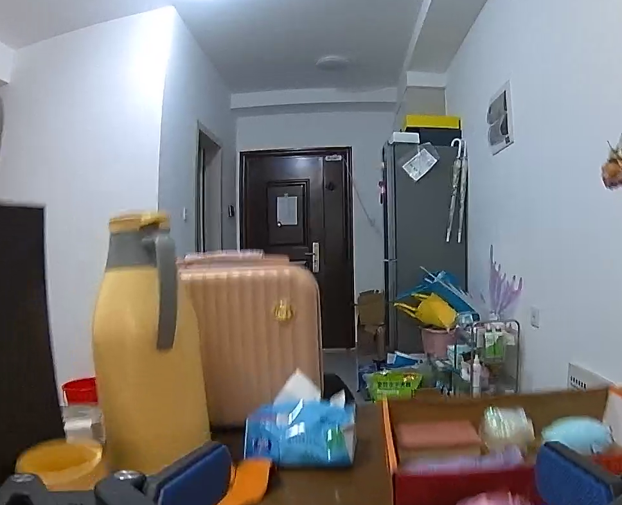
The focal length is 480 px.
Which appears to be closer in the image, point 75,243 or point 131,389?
point 131,389

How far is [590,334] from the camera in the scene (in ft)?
4.783

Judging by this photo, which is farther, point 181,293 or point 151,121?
point 151,121

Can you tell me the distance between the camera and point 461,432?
54.3 cm

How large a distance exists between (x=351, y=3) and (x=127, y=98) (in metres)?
1.614

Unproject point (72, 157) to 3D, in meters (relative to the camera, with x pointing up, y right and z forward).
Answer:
(0.681, -1.610, 2.919)

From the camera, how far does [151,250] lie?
528mm

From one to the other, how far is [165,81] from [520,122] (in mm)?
2176

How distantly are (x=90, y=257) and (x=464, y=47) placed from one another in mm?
2917

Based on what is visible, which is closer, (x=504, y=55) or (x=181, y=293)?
(x=181, y=293)

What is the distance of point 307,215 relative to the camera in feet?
16.665

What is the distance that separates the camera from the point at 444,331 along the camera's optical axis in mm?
2700

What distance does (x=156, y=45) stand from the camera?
9.595ft

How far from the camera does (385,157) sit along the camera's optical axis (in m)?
3.338

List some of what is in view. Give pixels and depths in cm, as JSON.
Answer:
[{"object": "orange cardboard box", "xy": [454, 486], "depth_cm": 36.3}, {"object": "pale ball", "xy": [507, 428], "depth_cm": 50.8}, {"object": "terracotta sponge block", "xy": [436, 435], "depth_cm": 53.7}, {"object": "yellow cup", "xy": [58, 457], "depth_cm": 41.5}, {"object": "blue tissue pack", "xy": [299, 432], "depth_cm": 54.2}, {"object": "yellow jug", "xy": [146, 342], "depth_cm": 51.0}]

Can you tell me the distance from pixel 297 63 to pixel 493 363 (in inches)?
124.82

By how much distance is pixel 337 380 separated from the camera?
1353 millimetres

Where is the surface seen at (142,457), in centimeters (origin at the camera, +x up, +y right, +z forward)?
(-23.1, -20.6, 50.5)
